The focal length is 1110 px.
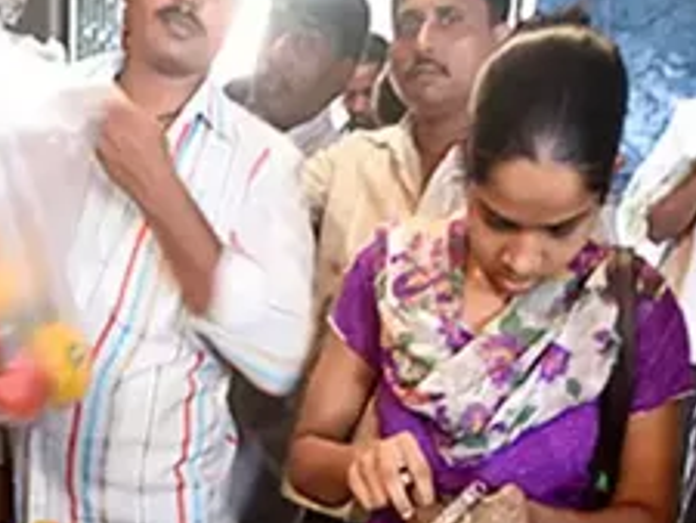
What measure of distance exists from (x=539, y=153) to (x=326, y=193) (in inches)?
27.4

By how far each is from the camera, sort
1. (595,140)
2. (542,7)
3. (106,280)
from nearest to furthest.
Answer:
(595,140) → (106,280) → (542,7)

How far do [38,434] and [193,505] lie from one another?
0.22 meters

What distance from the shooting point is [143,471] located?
4.49 ft

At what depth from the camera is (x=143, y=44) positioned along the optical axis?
1.27 meters

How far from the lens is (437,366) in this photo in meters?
1.17

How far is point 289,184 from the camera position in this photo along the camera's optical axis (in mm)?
1407

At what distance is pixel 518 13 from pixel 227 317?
573 mm

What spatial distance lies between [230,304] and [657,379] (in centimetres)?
45

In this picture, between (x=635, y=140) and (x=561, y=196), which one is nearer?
(x=561, y=196)

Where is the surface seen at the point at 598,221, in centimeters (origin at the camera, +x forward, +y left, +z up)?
(123, -25, 4)

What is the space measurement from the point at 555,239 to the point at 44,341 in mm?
551

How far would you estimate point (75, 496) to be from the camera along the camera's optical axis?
54.3 inches

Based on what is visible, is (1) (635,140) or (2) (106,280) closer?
(2) (106,280)

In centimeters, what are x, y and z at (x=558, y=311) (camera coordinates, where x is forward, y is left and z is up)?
(117, -20, -5)

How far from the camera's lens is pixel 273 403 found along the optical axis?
1.54 m

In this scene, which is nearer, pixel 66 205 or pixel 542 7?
pixel 66 205

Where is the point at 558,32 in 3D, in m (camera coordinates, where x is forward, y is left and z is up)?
(1.14, -0.19, 0.21)

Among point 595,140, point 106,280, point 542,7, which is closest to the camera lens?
point 595,140

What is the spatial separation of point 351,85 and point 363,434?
87 centimetres

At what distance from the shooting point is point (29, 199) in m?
1.20

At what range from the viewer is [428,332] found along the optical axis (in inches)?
46.4

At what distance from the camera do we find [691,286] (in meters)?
1.95
